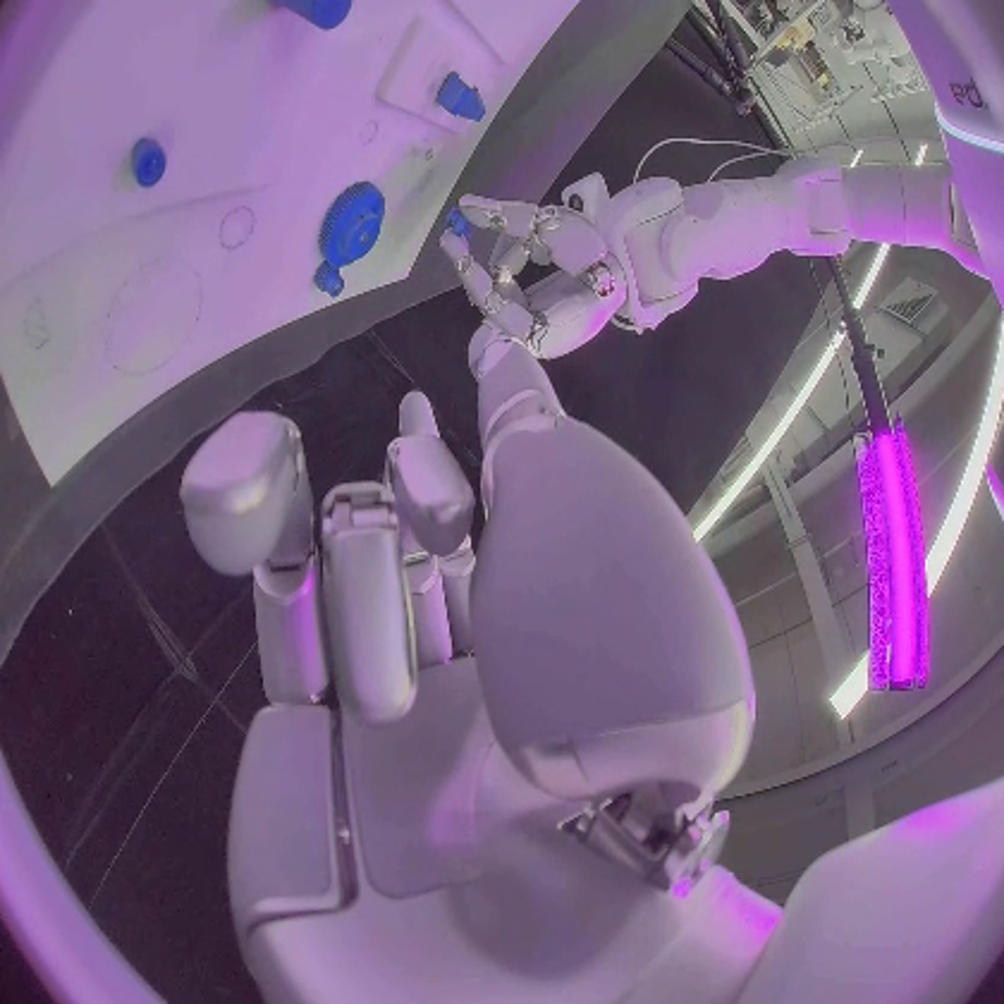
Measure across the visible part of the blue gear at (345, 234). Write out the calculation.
True span ≈ 6.1 cm
Edges: (327, 262), (376, 189)
Span in the image = √((376 - 327)² + (262 - 189)²) = 88 px
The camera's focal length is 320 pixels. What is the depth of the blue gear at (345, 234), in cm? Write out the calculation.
Depth = focal length × true span / span in the image = 320 × 6.1 / 88 = 22.2 cm
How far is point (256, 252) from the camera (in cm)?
15.7
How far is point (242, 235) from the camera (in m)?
0.14
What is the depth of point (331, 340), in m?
0.33
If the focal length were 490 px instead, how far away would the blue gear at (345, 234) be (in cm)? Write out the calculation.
Depth = focal length × true span / span in the image = 490 × 6.1 / 88 = 34.0 cm
